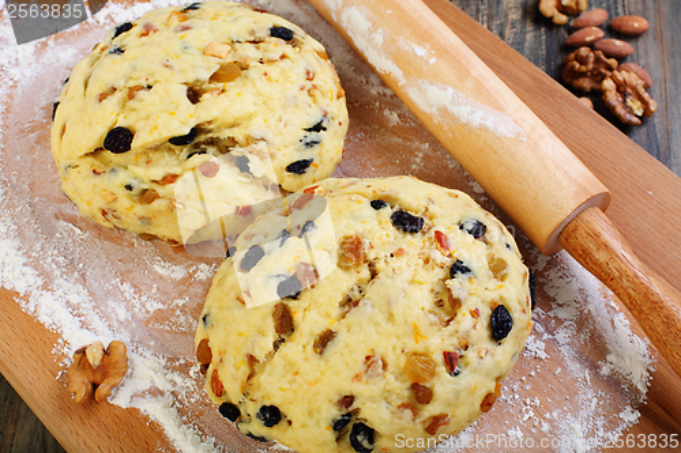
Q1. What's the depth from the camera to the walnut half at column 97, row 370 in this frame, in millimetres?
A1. 271 mm or so.

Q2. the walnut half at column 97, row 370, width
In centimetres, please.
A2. Approximately 3 cm.

